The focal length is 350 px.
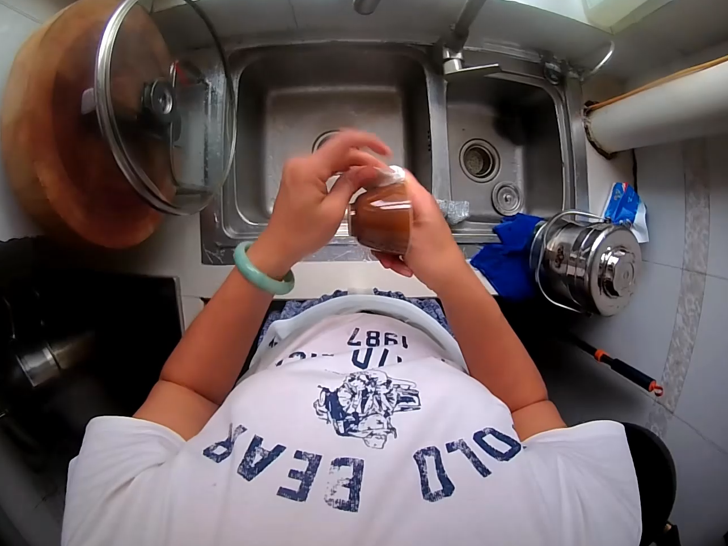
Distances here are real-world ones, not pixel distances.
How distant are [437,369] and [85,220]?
0.41m

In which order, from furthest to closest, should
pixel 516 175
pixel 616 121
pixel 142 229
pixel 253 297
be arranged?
pixel 516 175
pixel 616 121
pixel 142 229
pixel 253 297

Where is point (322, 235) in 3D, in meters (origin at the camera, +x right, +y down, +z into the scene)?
(-0.034, -0.031, 0.285)

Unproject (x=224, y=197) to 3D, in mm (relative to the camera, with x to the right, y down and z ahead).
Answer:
(-258, -139, 597)

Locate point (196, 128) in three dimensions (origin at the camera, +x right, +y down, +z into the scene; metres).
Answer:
(-0.300, -0.261, 0.535)

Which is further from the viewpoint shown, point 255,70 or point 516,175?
point 516,175

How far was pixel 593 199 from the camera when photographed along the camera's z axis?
25.21 inches

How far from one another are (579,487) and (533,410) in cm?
16.2

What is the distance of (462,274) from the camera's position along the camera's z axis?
0.31 meters

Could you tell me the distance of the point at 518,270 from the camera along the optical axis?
2.092 ft

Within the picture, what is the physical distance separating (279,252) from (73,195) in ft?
0.83

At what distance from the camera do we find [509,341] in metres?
0.33

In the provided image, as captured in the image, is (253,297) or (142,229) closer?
(253,297)

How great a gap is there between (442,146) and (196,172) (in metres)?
0.46

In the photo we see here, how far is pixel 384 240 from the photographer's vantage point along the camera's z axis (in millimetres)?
310

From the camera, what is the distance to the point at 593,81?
2.016 ft

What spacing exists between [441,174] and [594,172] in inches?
14.95

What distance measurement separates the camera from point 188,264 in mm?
618

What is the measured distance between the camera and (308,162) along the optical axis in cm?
26.3

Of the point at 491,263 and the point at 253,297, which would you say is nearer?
the point at 253,297

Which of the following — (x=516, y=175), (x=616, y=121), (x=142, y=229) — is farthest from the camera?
(x=516, y=175)

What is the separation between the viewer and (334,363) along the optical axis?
0.31 meters

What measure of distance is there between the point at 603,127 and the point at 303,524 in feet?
2.67
